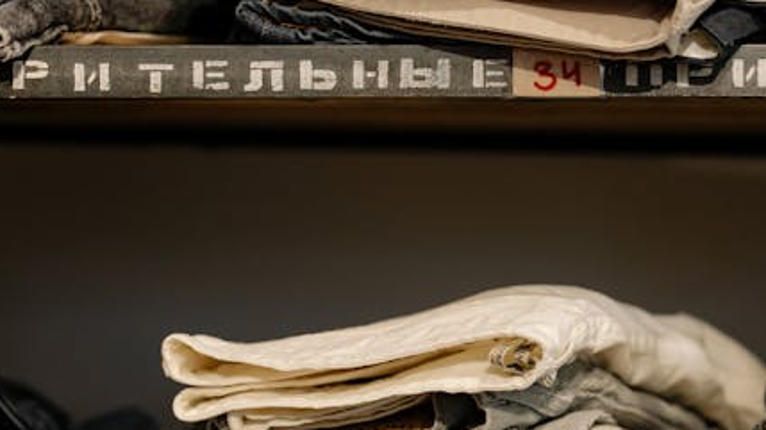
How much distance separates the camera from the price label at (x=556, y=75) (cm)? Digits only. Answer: 93.0
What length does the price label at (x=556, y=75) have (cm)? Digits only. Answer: 4.2
